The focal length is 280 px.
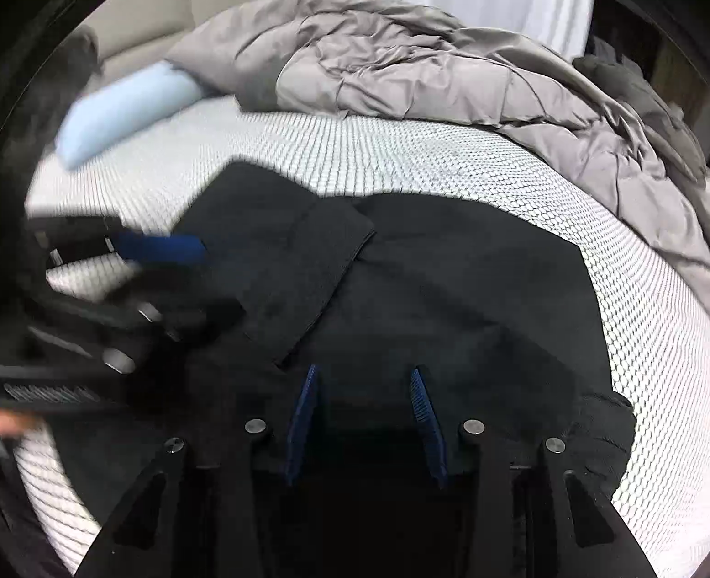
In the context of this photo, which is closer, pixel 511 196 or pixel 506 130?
pixel 511 196

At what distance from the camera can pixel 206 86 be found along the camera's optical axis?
1.799 feet

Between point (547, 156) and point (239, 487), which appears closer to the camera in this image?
point (239, 487)

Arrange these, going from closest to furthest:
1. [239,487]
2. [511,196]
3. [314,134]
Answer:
[239,487] < [511,196] < [314,134]

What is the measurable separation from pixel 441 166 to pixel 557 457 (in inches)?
12.81

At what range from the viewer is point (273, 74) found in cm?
41.2

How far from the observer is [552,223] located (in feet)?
0.85

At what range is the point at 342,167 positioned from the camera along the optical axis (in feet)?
0.97

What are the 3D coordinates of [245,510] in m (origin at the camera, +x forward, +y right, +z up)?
(0.046, -0.025, -0.049)

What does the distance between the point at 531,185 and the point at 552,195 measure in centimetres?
3.4

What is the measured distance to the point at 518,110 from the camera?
378 millimetres

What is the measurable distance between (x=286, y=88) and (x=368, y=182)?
1.030 feet

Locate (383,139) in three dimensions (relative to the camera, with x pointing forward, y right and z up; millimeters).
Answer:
(359, 38, 209)

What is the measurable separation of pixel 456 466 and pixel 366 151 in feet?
1.13

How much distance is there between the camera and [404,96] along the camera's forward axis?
1.322 ft

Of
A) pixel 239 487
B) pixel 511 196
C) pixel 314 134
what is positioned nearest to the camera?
pixel 239 487

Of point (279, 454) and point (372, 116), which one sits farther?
point (372, 116)

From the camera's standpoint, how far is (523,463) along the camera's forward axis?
0.06 metres

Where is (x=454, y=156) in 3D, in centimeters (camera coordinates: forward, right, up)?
(33.6, 13.1, 17.8)

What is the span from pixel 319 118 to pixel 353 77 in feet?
0.34

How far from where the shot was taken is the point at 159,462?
0.06 meters

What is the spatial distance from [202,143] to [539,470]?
20.21 inches

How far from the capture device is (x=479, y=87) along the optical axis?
1.255ft
